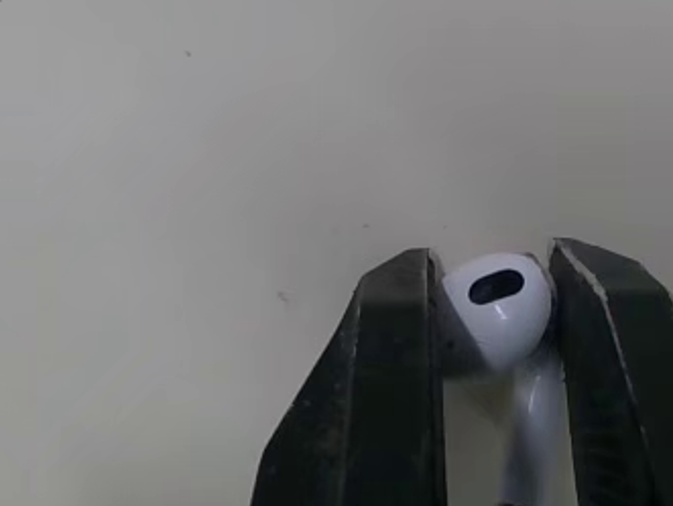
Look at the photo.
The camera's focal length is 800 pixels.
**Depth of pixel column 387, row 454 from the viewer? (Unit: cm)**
Roughly 6.5 centimetres from the viewpoint.

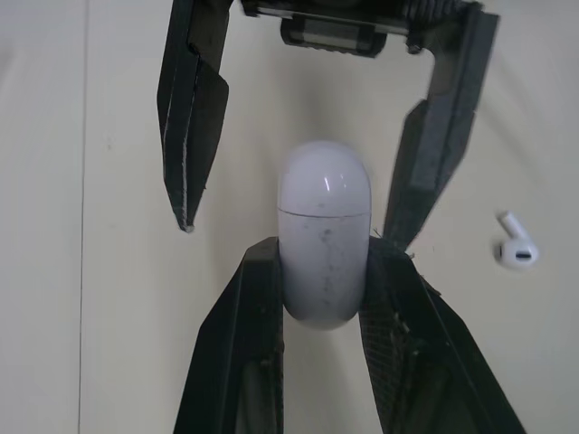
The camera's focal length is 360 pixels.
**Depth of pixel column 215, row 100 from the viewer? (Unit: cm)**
Roughly 11.7 centimetres from the viewpoint.

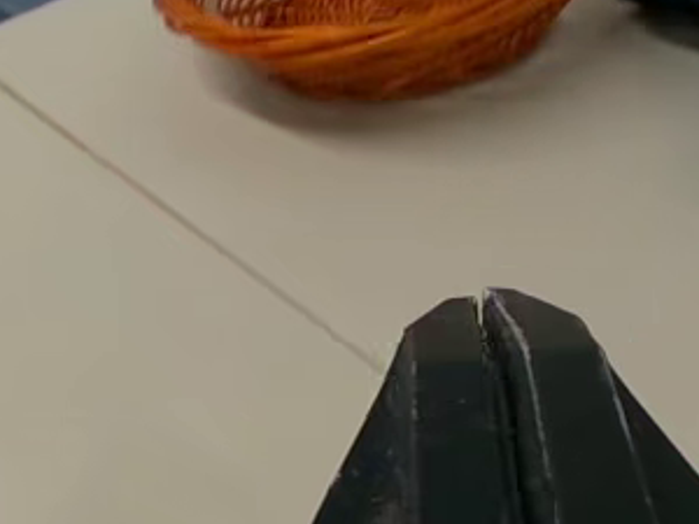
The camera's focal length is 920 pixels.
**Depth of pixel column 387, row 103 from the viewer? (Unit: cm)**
Roughly 53.5 centimetres from the viewpoint.

